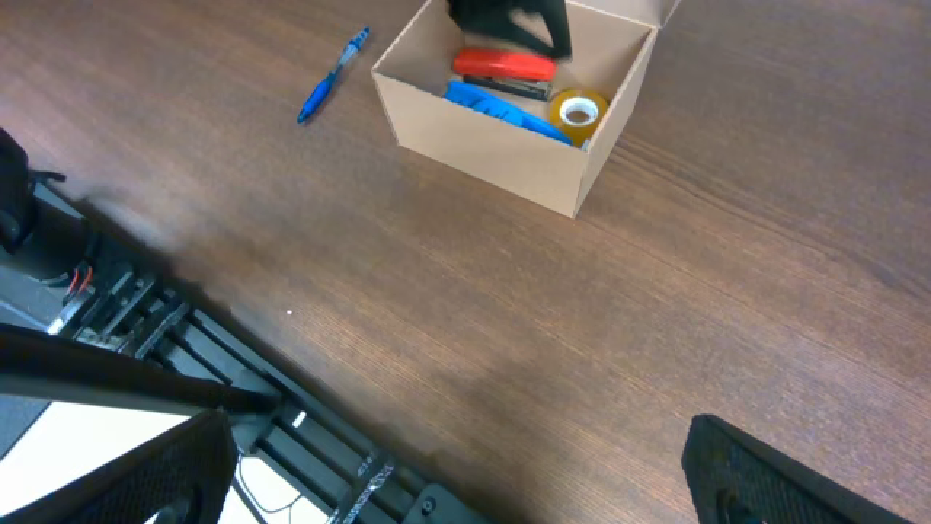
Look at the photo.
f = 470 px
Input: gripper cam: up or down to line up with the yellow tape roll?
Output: up
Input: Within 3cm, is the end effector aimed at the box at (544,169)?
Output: no
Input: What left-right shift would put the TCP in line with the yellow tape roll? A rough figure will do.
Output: 11cm to the right
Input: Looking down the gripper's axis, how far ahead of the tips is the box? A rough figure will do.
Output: 30cm
